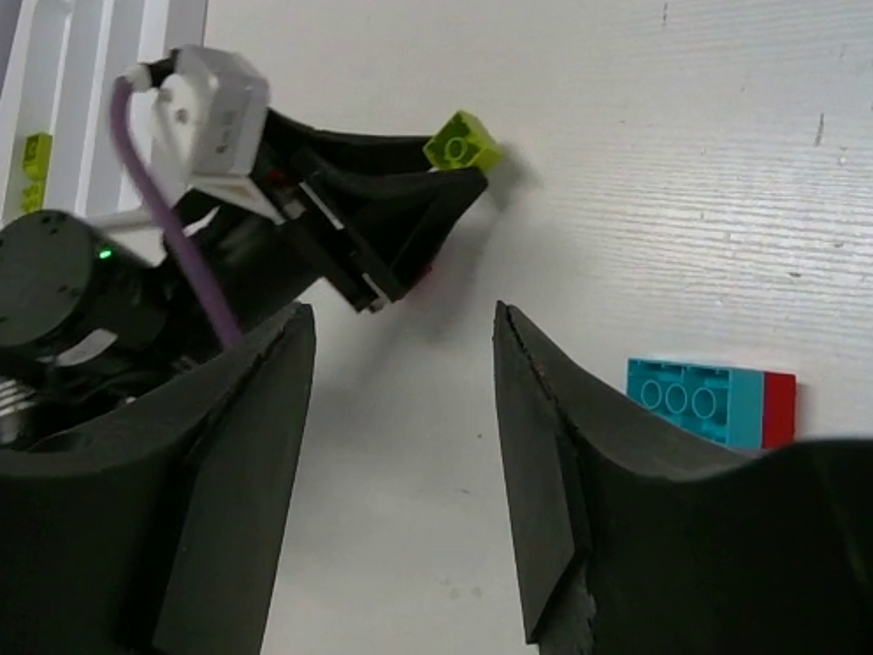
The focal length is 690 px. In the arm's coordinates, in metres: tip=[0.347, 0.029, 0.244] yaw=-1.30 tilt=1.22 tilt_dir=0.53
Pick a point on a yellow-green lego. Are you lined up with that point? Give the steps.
Yellow-green lego: pixel (461, 144)
Going straight down, the gripper lands at: (672, 376)
Offset right in the picture: about -0.100 m
Offset up in the picture: about 0.129 m
Picture right, in the arm's axes = (cos(yaw), sin(yaw)) = (cos(-1.30), sin(-1.30)) = (0.267, -0.964)
Picture up, in the arm's axes = (-sin(yaw), cos(yaw)) = (0.964, 0.267)
Move = offset right * picture right + offset up * picture up = -0.100 * (0.267, -0.964) + 0.129 * (0.964, 0.267) = (0.098, 0.131) m
New position = tip + move = (0.347, 0.029) + (0.098, 0.131) = (0.445, 0.160) m
Distance to move = sqrt(0.098^2 + 0.131^2) = 0.164 m
Lined up (within 0.02 m)? 0.164 >= 0.02, so no
